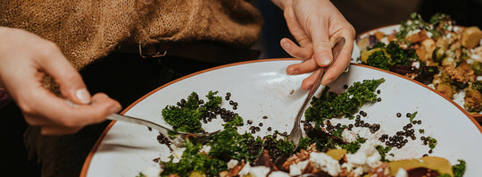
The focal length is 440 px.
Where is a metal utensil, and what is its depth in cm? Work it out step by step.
Position in the image: (312, 90)
Edge pixels: (290, 140), (341, 37)
Apparent size = sqrt((341 - 290)**2 + (140 - 37)**2) = 115 px
Physical size ~ 14.9 cm
Depth = focal length * physical size / apparent size = 440 * 14.9 / 115 = 57.0 cm
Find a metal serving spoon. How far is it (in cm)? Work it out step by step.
Position in the image: (167, 131)
Edge pixels: (109, 115), (209, 139)
Apparent size = sqrt((209 - 109)**2 + (139 - 115)**2) = 103 px
Physical size ~ 12.8 cm
Depth = focal length * physical size / apparent size = 440 * 12.8 / 103 = 54.7 cm
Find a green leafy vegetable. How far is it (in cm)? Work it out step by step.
Position in the image: (342, 101)
Edge pixels: (304, 116), (384, 80)
Apparent size = sqrt((384 - 304)**2 + (116 - 80)**2) = 88 px
Physical size ~ 12.1 cm
Depth = focal length * physical size / apparent size = 440 * 12.1 / 88 = 60.5 cm
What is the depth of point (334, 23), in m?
0.647
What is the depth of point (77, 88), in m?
0.448
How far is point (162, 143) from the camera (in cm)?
56.4
